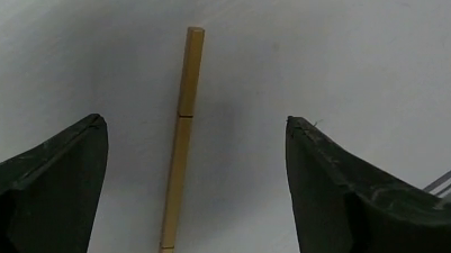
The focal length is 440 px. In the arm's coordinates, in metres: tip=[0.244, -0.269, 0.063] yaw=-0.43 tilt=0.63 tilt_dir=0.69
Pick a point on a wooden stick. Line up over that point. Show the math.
Wooden stick: pixel (195, 35)
Where the gripper would land: (165, 79)
Error right in the picture ≈ 0.013 m
Error up in the picture ≈ 0.020 m
Picture right, in the arm's axes = (cos(yaw), sin(yaw)) = (cos(-0.43), sin(-0.43)) = (0.909, -0.417)
Picture up, in the arm's axes = (-sin(yaw), cos(yaw)) = (0.417, 0.909)
Move = error right * picture right + error up * picture up = 0.013 * (0.909, -0.417) + 0.020 * (0.417, 0.909) = (0.020, 0.013) m
Goal = tip + move = (0.244, -0.269) + (0.020, 0.013) = (0.264, -0.256) m
Length of the move = sqrt(0.020^2 + 0.013^2) = 0.024 m
Already lined up (within 0.02 m)? 0.024 >= 0.02, so no
